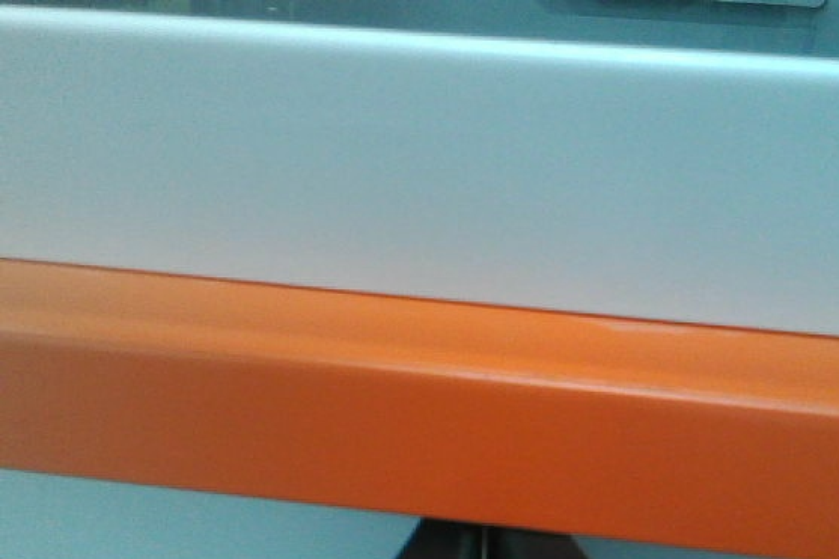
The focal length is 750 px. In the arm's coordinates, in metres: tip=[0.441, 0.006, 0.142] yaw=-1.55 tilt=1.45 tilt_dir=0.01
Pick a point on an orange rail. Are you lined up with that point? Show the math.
Orange rail: at (482, 424)
Spot straight below the gripper: (484, 521)
Error right in the picture ≈ -0.002 m
Error up in the picture ≈ -0.006 m (measured parallel to the ground, though from here the point appears above the landing spot)
Picture right, in the arm's axes = (cos(yaw), sin(yaw)) = (cos(-1.55), sin(-1.55)) = (0.021, -1.000)
Picture up, in the arm's axes = (-sin(yaw), cos(yaw)) = (1.000, 0.021)
Move = error right · picture right + error up · picture up = -0.002 · (0.021, -1.000) + (-0.006) · (1.000, 0.021) = (-0.006, 0.002) m
Goal = tip + move = (0.441, 0.006) + (-0.006, 0.002) = (0.435, 0.008) m
Distance to move = √((-0.006)² + 0.002²) = 0.006 m
Lined up (within 0.02 m)? 0.006 < 0.02, so yes
